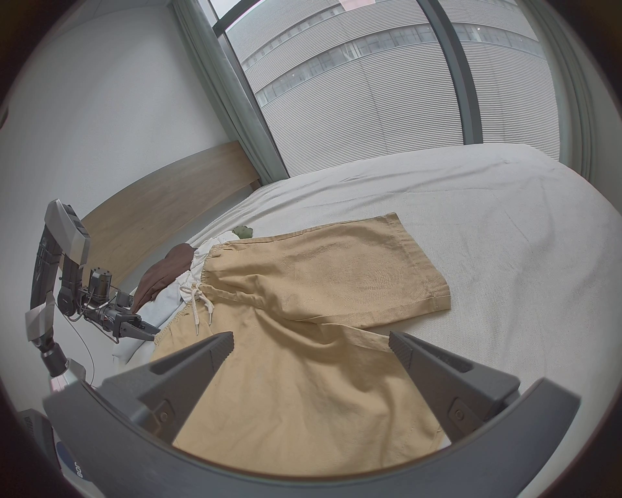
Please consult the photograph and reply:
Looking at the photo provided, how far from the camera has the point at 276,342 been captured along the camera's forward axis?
199 millimetres

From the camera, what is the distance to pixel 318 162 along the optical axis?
47.22 inches

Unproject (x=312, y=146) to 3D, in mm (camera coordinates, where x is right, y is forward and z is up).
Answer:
(18, 1142, 775)

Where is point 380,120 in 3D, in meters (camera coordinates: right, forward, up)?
(0.446, 0.854, 0.822)

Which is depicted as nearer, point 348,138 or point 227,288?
point 227,288

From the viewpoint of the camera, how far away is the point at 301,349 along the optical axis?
174 mm

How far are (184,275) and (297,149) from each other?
1194 mm

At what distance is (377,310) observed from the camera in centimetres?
15.9

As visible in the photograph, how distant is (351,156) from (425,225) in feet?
3.357

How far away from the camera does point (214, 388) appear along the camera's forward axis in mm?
165

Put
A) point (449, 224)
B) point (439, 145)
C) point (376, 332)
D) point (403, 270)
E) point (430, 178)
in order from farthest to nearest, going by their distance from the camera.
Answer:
point (439, 145)
point (430, 178)
point (449, 224)
point (403, 270)
point (376, 332)

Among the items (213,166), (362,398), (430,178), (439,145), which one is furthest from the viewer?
(213,166)

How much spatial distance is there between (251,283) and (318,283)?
0.388 feet

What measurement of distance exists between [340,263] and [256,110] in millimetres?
1445

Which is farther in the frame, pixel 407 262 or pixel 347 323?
pixel 407 262

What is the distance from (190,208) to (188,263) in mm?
634

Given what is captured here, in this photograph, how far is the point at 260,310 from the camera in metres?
0.240

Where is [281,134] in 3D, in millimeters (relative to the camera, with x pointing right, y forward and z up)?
(-232, 1171, 916)

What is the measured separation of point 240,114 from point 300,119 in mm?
462

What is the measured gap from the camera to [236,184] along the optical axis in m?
1.199

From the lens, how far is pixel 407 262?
21.4cm

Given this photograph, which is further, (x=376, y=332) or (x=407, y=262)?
(x=407, y=262)

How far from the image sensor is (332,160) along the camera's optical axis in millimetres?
1147
